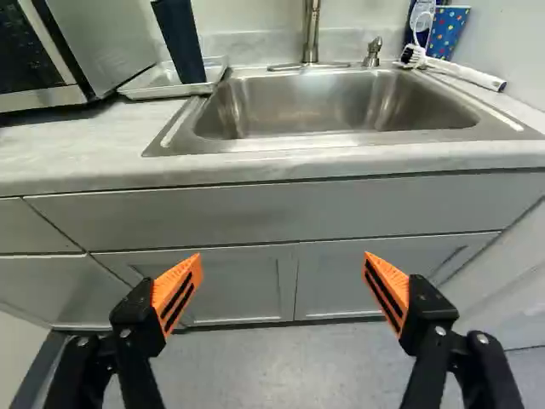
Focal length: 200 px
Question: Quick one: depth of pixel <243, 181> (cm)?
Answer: 30.4 cm

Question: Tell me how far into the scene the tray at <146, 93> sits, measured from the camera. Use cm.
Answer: 46.0 cm

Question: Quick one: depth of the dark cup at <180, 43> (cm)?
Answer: 47.5 cm

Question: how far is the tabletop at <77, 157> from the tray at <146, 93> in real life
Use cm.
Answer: 23.9 cm

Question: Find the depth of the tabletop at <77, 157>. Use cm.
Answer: 31.2 cm

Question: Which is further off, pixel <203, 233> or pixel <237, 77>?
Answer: pixel <237, 77>

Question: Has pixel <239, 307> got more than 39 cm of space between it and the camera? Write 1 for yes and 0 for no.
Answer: 1

